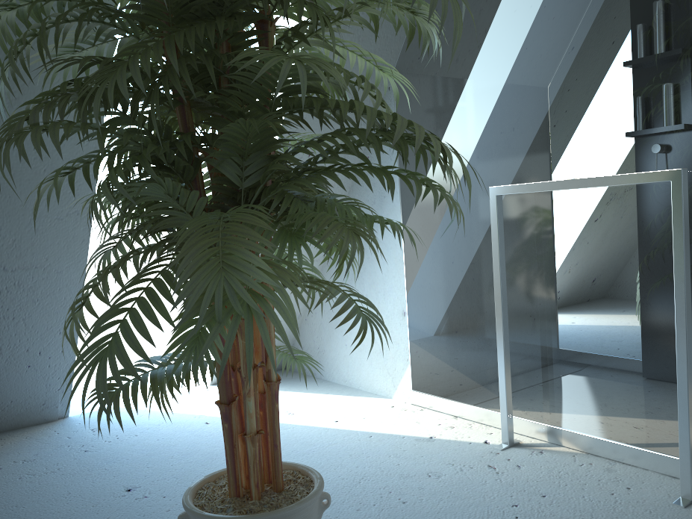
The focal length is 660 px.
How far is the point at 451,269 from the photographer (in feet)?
8.18

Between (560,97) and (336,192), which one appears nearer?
(560,97)

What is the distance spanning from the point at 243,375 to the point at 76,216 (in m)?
1.33

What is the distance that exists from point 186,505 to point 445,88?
5.68ft

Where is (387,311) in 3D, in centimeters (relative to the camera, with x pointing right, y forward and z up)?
(18, 282, -22)

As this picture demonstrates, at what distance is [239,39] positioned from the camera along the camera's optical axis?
127cm

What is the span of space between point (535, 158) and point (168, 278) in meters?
1.41

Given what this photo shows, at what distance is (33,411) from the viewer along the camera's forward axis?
278 cm

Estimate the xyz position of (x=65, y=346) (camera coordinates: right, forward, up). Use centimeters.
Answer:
(-112, 266, -35)

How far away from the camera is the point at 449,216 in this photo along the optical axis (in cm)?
248

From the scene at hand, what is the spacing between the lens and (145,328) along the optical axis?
1040 millimetres

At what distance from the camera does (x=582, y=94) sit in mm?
1980

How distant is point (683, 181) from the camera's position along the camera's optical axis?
5.38ft

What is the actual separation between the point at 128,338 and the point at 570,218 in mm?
1479

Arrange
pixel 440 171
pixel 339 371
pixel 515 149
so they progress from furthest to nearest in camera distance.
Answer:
pixel 339 371
pixel 440 171
pixel 515 149

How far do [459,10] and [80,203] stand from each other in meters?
1.70

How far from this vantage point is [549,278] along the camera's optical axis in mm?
2137

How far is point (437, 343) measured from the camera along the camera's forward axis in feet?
8.51

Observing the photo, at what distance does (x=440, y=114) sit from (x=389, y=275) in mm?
708

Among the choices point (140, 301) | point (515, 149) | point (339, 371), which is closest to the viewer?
point (140, 301)

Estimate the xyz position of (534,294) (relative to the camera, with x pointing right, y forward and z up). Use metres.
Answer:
(0.63, 2.19, -0.12)

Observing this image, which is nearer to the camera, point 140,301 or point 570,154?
point 140,301

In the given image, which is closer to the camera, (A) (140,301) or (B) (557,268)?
(A) (140,301)
